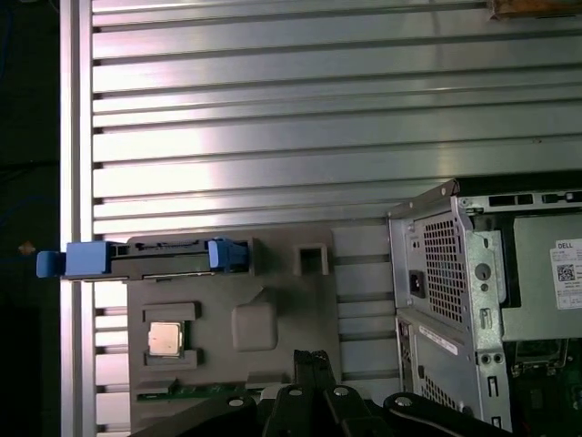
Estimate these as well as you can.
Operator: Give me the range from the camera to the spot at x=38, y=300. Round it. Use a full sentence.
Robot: Measured from the camera, the spot at x=38, y=300 is 116cm away.
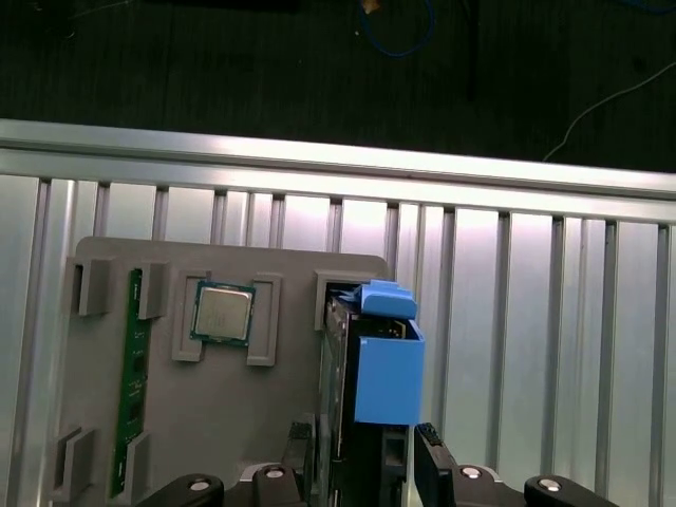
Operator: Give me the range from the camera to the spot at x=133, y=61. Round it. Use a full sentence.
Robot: Measured from the camera, the spot at x=133, y=61 is 111cm away.
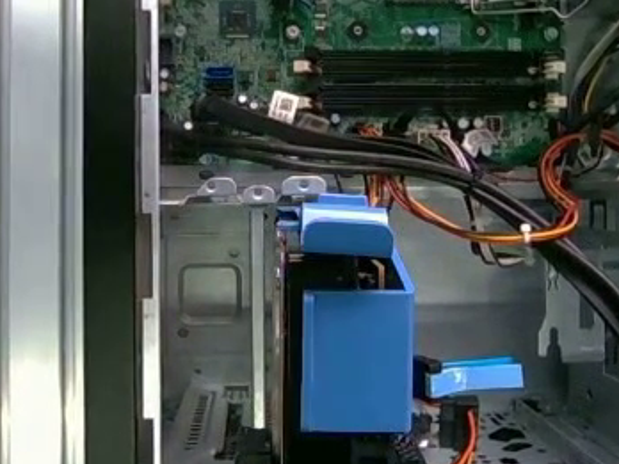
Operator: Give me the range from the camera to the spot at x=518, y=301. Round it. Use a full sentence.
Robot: Measured from the camera, the spot at x=518, y=301 is 45cm away.
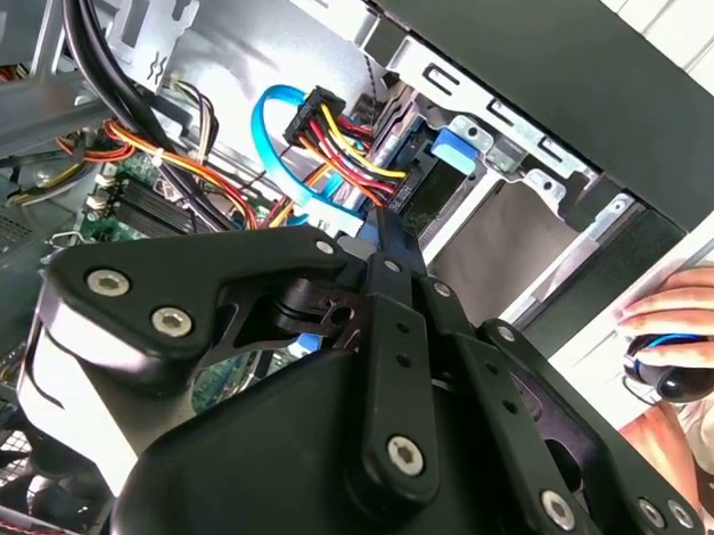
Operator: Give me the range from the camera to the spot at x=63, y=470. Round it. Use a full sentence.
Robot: Measured from the camera, the spot at x=63, y=470 is 33cm away.
